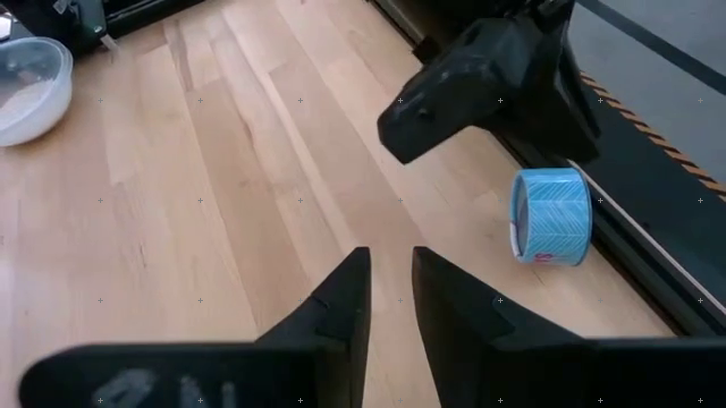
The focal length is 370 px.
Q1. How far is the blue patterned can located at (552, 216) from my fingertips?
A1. about 14.4 cm

